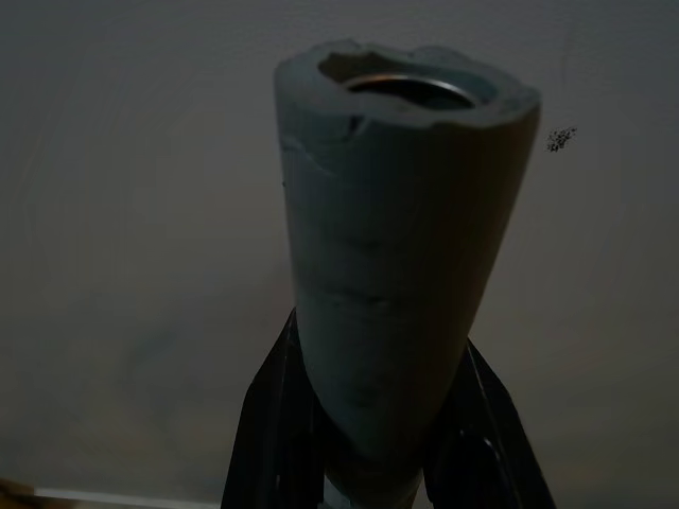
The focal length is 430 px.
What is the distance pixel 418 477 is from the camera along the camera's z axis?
0.082 meters

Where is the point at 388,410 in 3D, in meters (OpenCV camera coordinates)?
(0.007, 0.023, 0.062)

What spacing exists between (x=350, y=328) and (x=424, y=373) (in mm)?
13

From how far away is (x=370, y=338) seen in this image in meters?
0.056

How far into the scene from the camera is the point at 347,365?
5.9cm

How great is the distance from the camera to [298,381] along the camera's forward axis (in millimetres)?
67

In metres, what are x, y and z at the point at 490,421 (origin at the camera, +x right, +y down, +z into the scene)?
(0.022, 0.025, 0.065)

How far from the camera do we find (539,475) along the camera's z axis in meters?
0.062

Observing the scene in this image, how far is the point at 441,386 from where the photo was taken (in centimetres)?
6.5

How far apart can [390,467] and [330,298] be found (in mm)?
36

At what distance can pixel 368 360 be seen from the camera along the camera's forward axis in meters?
0.057

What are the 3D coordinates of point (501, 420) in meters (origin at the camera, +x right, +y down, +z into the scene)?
(0.024, 0.026, 0.066)

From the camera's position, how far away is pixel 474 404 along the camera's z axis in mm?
67

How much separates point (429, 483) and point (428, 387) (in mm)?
21

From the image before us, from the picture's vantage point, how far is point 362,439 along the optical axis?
0.067m
